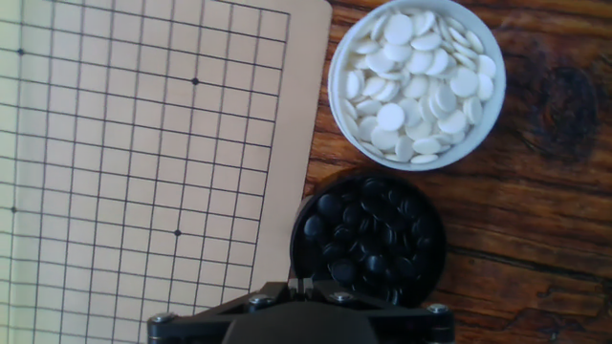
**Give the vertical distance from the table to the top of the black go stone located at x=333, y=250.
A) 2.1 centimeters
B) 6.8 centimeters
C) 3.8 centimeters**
C

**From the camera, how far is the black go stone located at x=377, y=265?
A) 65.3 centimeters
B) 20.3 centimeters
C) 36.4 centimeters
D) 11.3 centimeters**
C

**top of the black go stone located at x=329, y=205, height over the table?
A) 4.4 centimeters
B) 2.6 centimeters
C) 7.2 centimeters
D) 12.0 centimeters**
A

